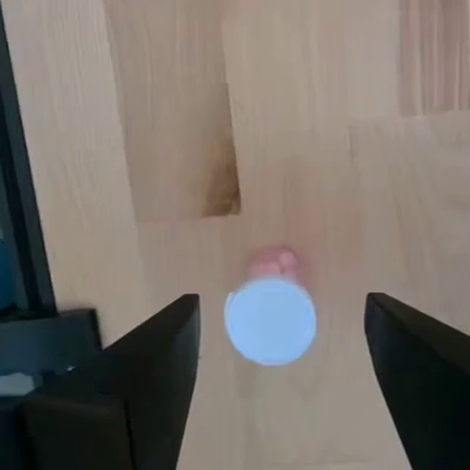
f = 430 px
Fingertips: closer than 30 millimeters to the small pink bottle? Yes.
